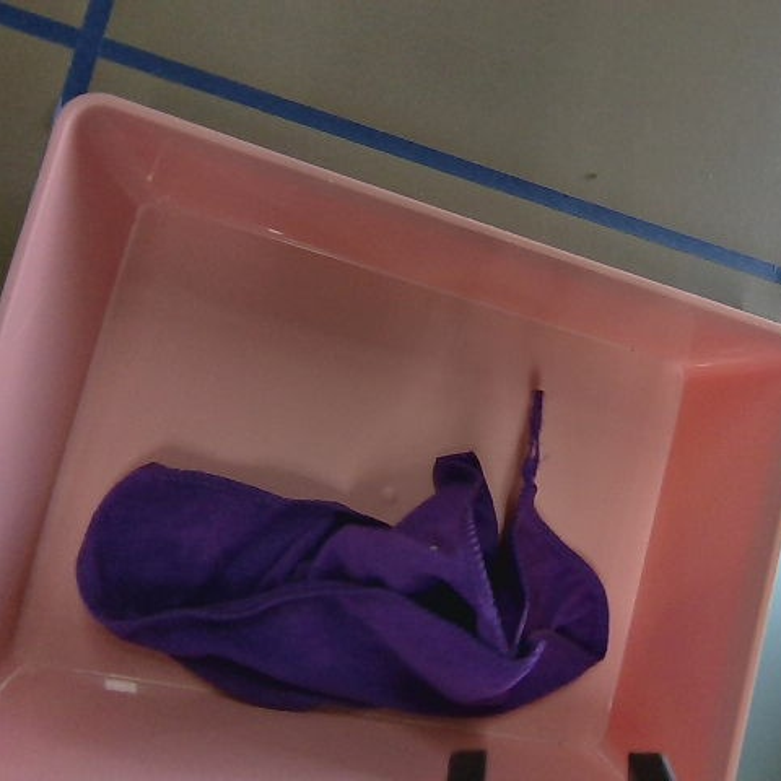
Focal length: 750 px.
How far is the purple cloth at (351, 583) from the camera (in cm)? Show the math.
Real size ~ 22.7 cm
Edges: (109, 629), (565, 543)
Size in pixels = sqrt((565 - 109)**2 + (629 - 543)**2) = 464 px
Distance = focal length * real size / size in pixels = 750 * 22.7 / 464 = 36.7 cm
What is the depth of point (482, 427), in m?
0.405
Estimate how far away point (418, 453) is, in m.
0.396
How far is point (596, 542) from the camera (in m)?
0.421
